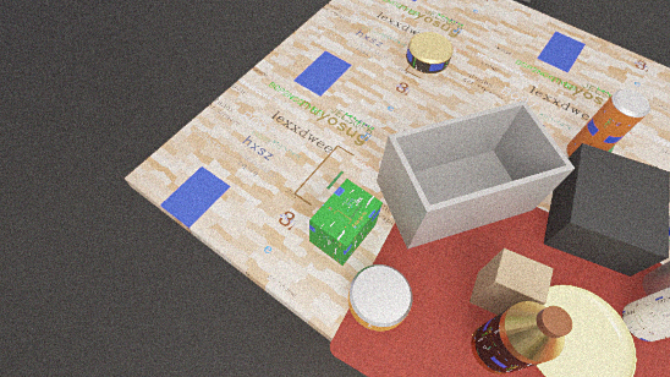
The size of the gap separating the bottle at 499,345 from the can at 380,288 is 91 millimeters.
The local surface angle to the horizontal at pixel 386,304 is 0 degrees.
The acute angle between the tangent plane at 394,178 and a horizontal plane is 90 degrees.
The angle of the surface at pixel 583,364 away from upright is 90 degrees.
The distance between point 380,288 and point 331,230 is 102 millimeters.
